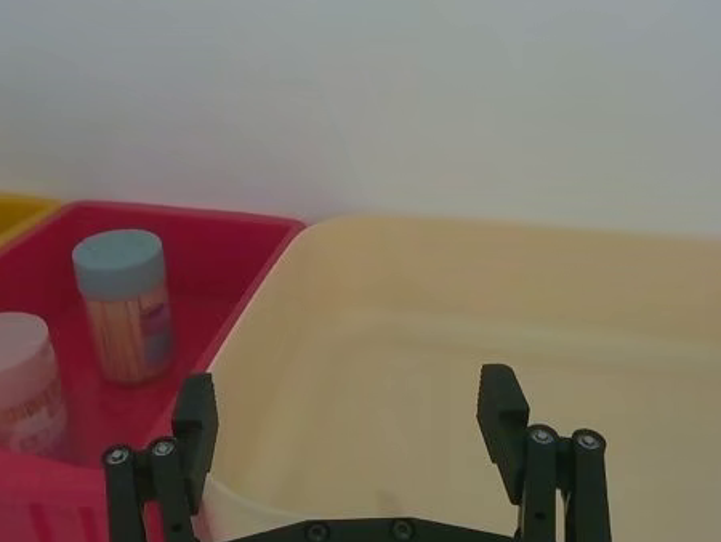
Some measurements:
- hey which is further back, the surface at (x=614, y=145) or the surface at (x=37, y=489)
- The surface at (x=614, y=145)
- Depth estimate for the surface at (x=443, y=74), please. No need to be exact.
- ~37 cm
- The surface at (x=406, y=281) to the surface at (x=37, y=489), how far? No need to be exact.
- ~25 cm
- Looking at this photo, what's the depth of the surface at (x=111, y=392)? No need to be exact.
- ~36 cm
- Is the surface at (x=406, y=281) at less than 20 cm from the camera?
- Nope
